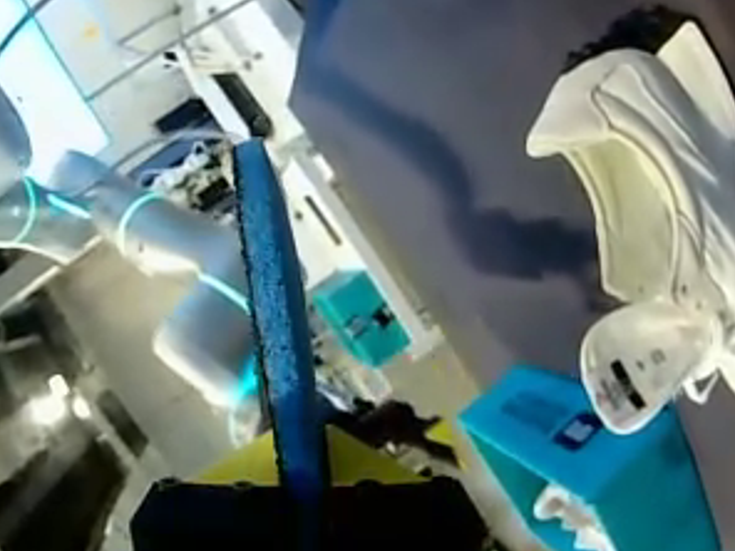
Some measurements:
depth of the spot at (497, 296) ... 29.8 in
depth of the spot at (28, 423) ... 230.6 in
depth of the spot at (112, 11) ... 127.0 in
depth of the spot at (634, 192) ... 11.6 in
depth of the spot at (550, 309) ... 24.8 in
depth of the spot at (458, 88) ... 19.7 in
